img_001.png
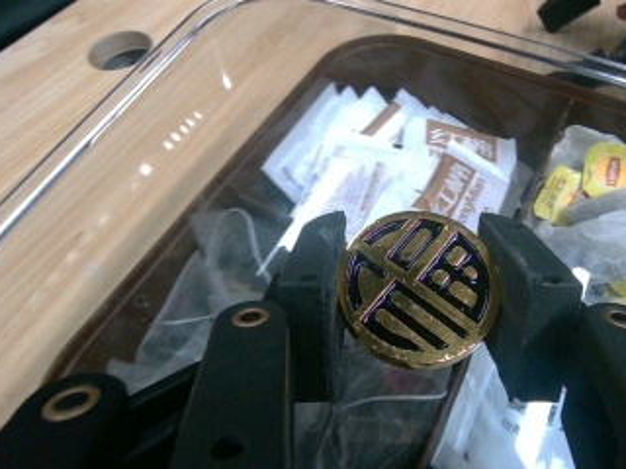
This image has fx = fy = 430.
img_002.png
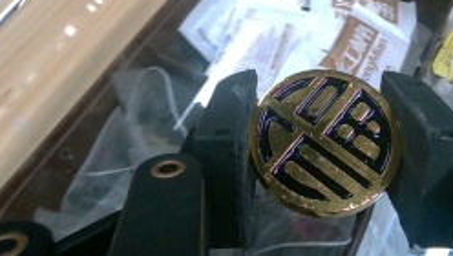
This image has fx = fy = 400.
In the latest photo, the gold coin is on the right.
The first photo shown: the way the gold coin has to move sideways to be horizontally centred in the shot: left.
